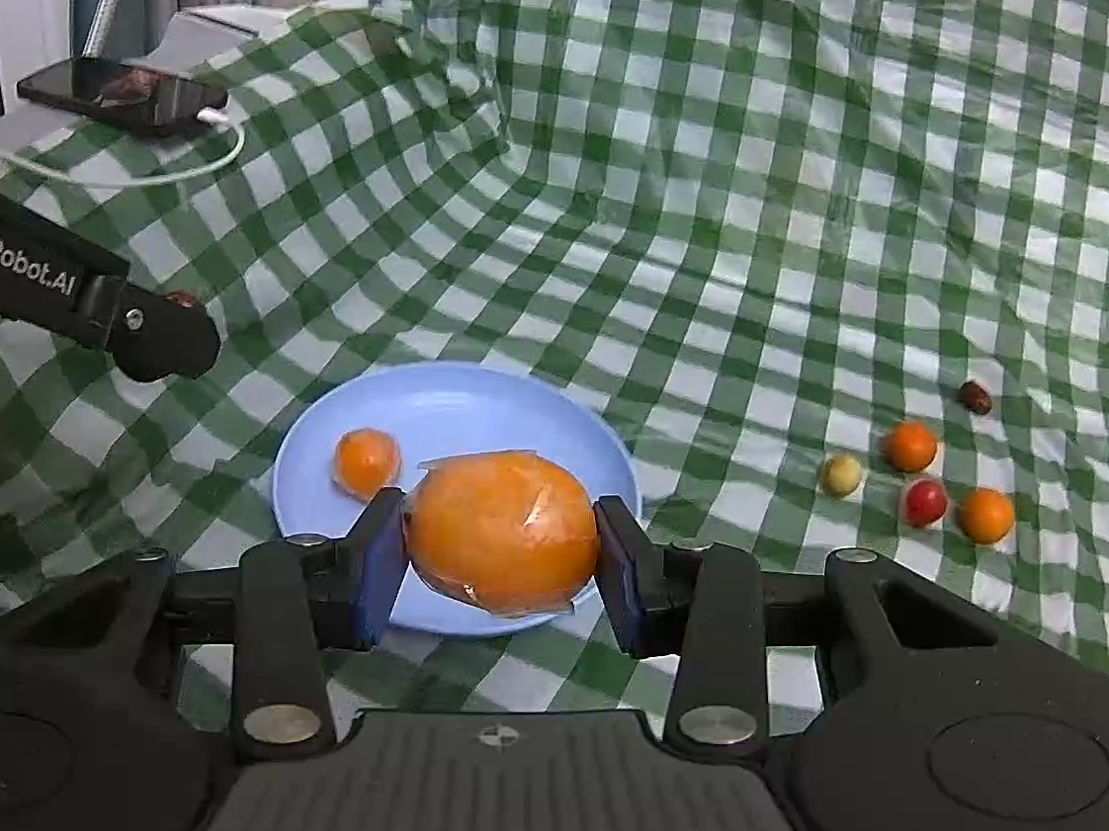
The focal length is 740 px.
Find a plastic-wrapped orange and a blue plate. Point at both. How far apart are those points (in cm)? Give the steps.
Plastic-wrapped orange: at (505, 524), depth ≈ 12.2 cm
Blue plate: at (439, 408), depth ≈ 45.8 cm
Difference in the image plane ≈ 4.3 cm
Depth difference = 45.8 − 12.2 = 33.6 cm
Straight-line distance = √(difference in the image plane² + depth difference²) = √(4.3² + 33.6²) = 33.9 cm
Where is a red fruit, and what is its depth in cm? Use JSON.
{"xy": [922, 497], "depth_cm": 40.3}
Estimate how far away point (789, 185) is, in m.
0.64
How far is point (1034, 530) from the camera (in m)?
0.40
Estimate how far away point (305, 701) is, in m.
0.06
